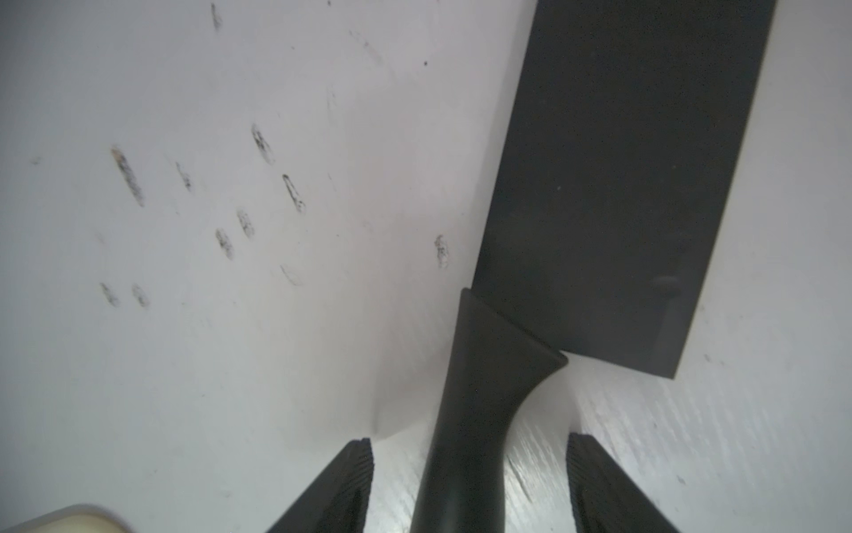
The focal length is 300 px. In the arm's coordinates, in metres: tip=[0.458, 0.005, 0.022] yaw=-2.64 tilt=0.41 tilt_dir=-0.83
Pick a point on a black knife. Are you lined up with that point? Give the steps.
Black knife: at (617, 184)
Spot straight below the gripper: (445, 442)
Error right in the picture ~ 0.051 m
Error up in the picture ~ 0.076 m
Picture right, in the arm's axes = (cos(yaw), sin(yaw)) = (cos(-2.64), sin(-2.64)) = (-0.877, -0.481)
Picture up, in the arm's axes = (-sin(yaw), cos(yaw)) = (0.481, -0.877)
Move = error right * picture right + error up * picture up = 0.051 * (-0.877, -0.481) + 0.076 * (0.481, -0.877) = (-0.008, -0.091) m
Goal = tip + move = (0.458, 0.005) + (-0.008, -0.091) = (0.450, -0.086) m
Length of the move = sqrt((-0.008)**2 + (-0.091)**2) = 0.091 m
Lined up (within 0.02 m)? 0.091 >= 0.02, so no
